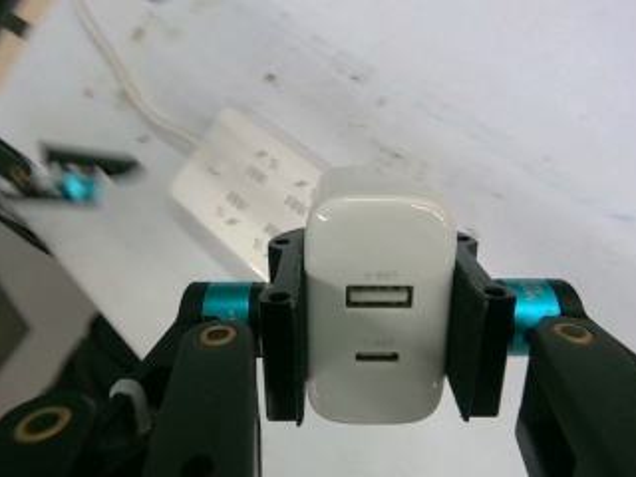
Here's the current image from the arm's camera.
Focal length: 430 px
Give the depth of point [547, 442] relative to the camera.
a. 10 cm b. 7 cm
b.
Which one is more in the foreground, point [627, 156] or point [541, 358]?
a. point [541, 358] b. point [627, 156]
a.
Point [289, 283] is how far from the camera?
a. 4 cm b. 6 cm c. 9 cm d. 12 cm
c.
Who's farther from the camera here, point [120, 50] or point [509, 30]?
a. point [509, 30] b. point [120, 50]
b.
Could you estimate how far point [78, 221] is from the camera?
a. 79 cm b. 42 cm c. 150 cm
b.
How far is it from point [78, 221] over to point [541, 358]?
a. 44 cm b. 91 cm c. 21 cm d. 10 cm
a.
